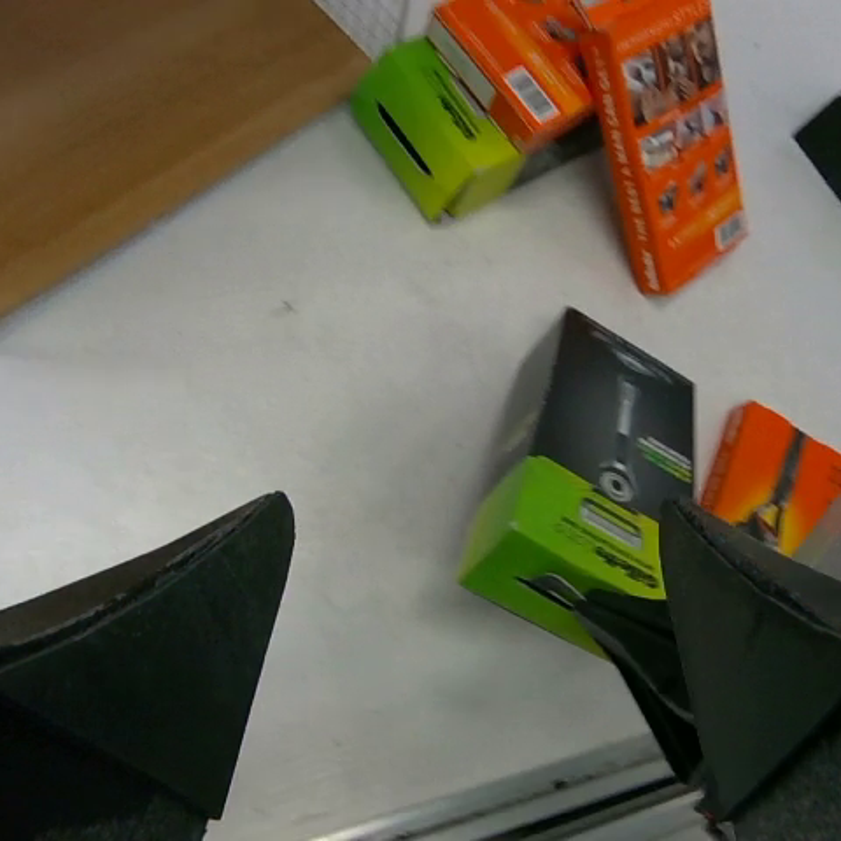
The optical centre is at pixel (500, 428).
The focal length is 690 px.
from the fingertips to the orange pack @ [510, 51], what's the x, y, z offset in centimeters? axes are x forward, y left, z up.

(26.3, -1.1, 24.4)

